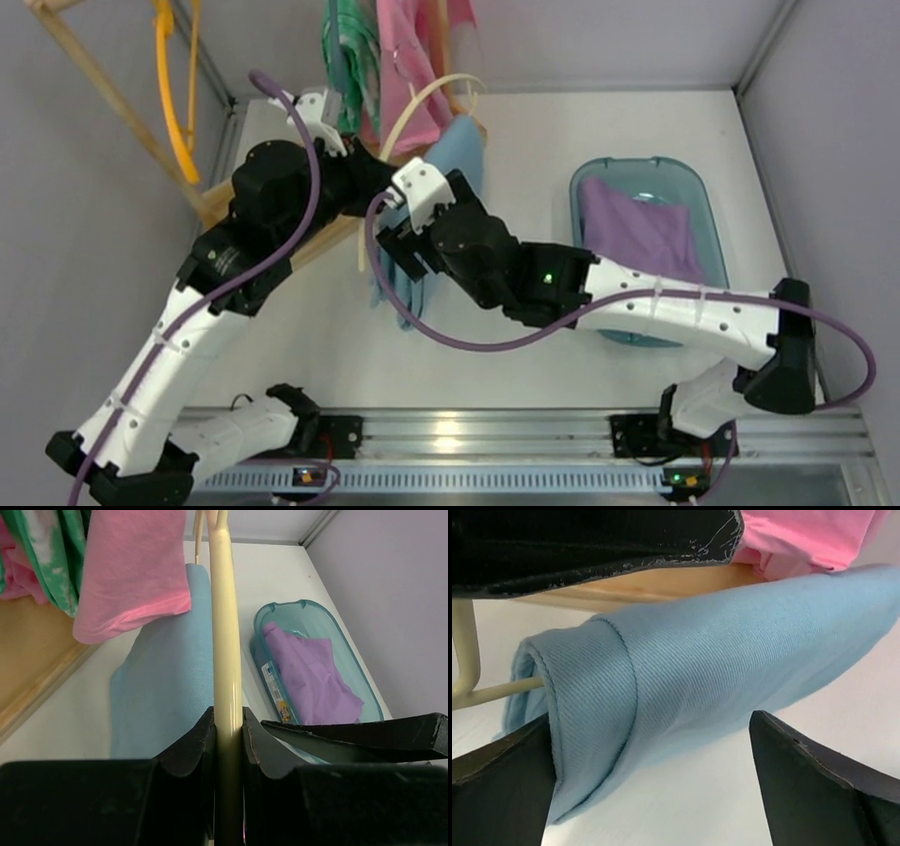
between the spot at <557, 780> and the trousers at <722, 664> which is further from camera
Answer: trousers at <722, 664>
Where along the depth axis is the spot at <532, 829>, counting from the camera, in inches? Leave out the unit.
Answer: 4.4
Guess how far the spot at <562, 649> is from the lens. (in inches) Leave out the unit.
Answer: 4.7
